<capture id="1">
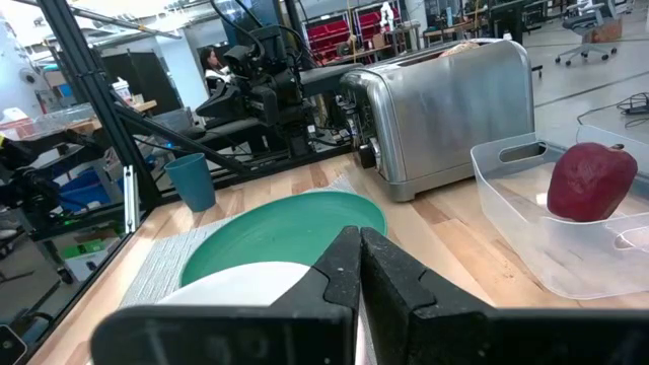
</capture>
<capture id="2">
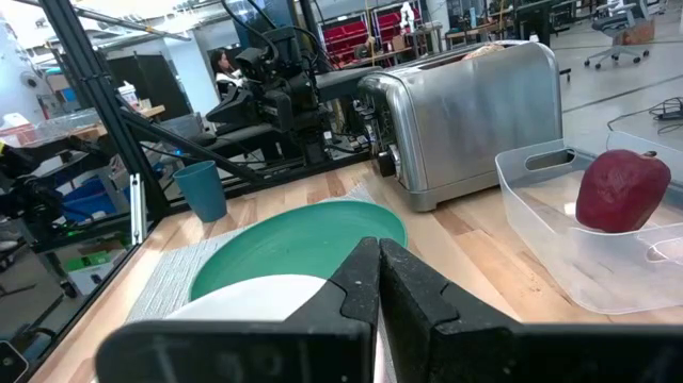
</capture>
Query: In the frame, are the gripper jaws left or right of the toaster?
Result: left
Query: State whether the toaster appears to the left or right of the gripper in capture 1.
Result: right
